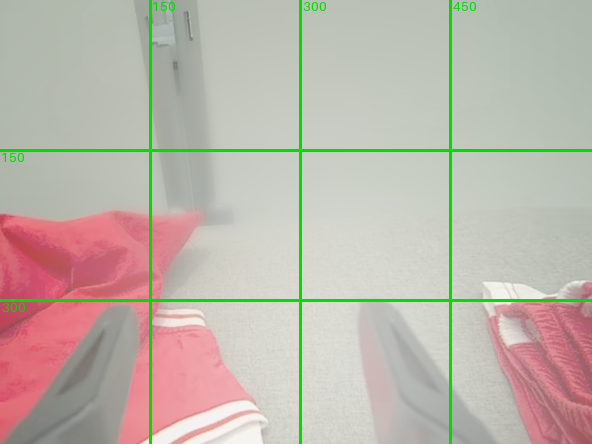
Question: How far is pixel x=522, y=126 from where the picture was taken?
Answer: It's about 768 millimetres away.

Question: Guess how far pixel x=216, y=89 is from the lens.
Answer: Its depth is about 691 millimetres.

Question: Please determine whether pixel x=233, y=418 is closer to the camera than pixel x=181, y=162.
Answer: Yes.

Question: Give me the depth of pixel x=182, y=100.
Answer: Around 690 millimetres.

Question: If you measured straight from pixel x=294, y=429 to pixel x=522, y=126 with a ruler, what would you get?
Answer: 620 millimetres

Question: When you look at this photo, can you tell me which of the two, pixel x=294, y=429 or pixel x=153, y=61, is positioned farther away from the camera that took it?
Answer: Pixel x=153, y=61 is the farther one.

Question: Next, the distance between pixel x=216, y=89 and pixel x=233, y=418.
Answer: I get 509 millimetres.

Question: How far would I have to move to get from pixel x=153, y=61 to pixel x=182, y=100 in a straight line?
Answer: Straight line: 56 millimetres.

